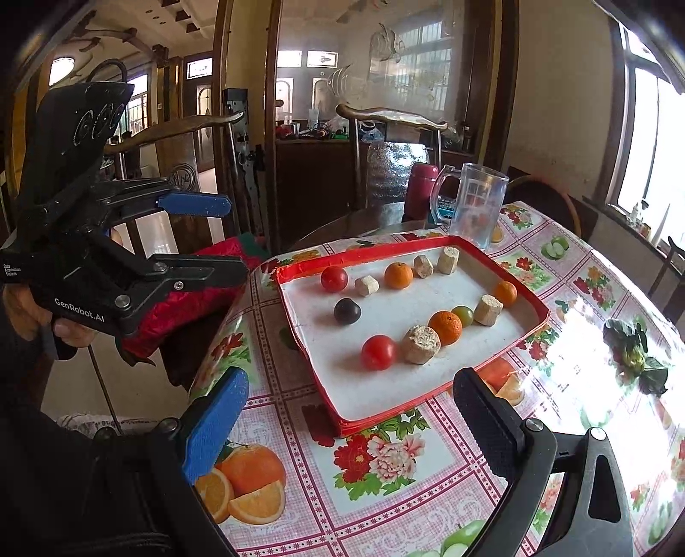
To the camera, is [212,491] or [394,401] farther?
[394,401]

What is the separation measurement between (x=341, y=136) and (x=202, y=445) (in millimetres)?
1381

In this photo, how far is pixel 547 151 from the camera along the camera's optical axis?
3.871 feet

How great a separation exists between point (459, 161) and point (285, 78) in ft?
3.64

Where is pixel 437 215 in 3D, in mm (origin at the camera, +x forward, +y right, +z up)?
(425, 153, 137)

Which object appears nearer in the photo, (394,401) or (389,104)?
(394,401)

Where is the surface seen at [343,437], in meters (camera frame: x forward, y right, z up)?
(0.183, -0.004, -0.110)

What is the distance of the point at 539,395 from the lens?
20.9 cm

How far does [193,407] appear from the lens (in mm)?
75

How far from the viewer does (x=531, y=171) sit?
1359 mm

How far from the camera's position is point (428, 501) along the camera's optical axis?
142 millimetres

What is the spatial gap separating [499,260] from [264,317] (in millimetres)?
398

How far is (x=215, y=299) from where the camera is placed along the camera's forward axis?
0.62m

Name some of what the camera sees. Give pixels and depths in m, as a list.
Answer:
- dark plum (346, 311): 0.265 m
- tomato (378, 351): 0.220 m
- red tray (364, 252): 0.345 m

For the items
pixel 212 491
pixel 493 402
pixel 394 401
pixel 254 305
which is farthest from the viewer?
pixel 254 305

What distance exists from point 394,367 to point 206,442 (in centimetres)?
19.3

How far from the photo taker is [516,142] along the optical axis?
134.9cm

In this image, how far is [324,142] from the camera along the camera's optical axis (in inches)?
43.44
